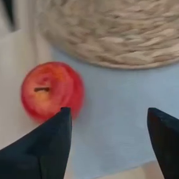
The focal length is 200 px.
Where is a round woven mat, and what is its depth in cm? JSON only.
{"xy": [138, 18], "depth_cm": 33.6}
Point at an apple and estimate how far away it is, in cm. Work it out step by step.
Position in the image: (52, 89)
Opposite edges: (21, 96), (83, 86)
Span in the image = √((83 − 21)² + (96 − 86)²) = 63 px
Actual span ≈ 7.5 cm
Depth = focal length × actual span / span in the image = 200 × 7.5 / 63 = 23.8 cm
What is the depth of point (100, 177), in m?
0.245
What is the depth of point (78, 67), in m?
0.318
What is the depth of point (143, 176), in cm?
24.1
